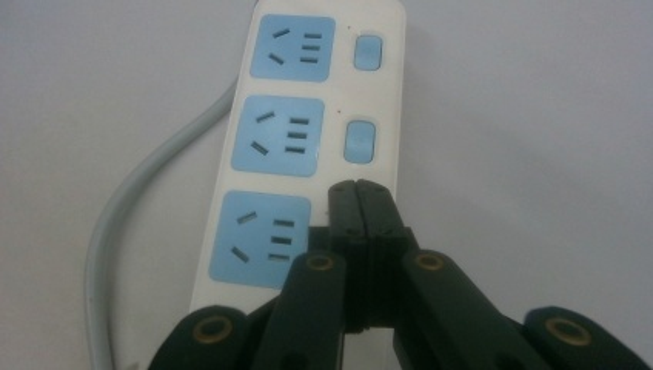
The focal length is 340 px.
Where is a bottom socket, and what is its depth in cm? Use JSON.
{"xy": [262, 239], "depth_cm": 12.2}
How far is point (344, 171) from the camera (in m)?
0.129
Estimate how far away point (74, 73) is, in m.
0.182
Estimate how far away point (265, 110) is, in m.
0.138
